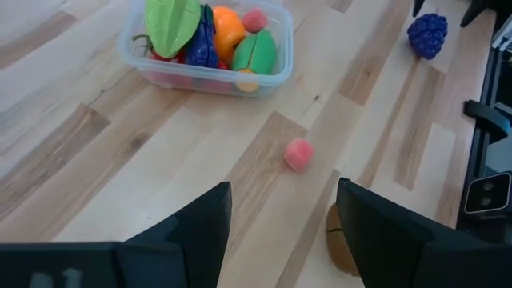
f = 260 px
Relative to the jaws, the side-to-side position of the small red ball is 1.5 cm left.
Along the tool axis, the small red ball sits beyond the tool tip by 24.1 cm.
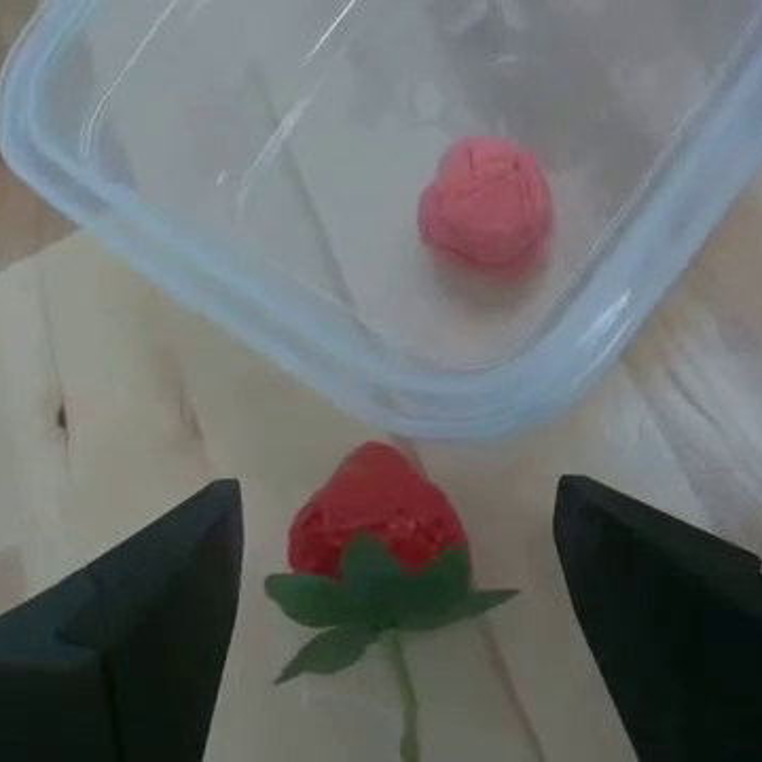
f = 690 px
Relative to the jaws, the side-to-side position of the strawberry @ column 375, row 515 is 0.4 cm left.
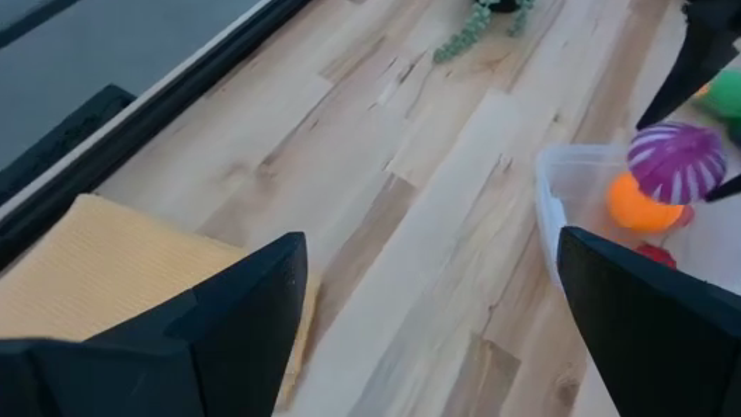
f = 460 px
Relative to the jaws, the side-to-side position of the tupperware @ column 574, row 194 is 15.5 cm right.
